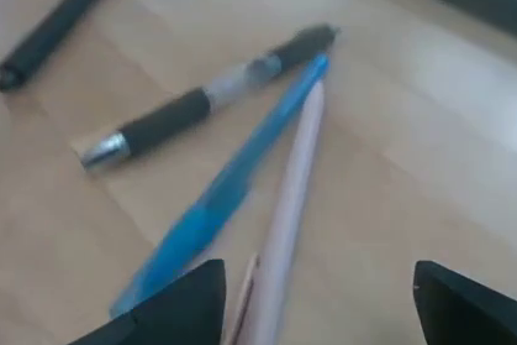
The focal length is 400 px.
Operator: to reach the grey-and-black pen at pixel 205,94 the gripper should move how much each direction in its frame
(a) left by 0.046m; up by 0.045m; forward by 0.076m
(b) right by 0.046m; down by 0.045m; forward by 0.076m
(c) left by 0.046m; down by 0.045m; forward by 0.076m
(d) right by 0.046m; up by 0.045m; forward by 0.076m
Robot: (a) left by 0.046m; up by 0.045m; forward by 0.076m
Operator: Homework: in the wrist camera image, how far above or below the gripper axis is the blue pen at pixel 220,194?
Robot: Up by 0.013m
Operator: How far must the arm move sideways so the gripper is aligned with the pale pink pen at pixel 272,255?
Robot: Left by 0.017m
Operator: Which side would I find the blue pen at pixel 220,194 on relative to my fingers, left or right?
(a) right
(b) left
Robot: (b) left
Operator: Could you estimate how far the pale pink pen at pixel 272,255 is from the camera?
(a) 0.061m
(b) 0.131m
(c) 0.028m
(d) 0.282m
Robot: (b) 0.131m
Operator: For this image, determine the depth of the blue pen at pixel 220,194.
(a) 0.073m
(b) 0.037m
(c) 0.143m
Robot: (c) 0.143m
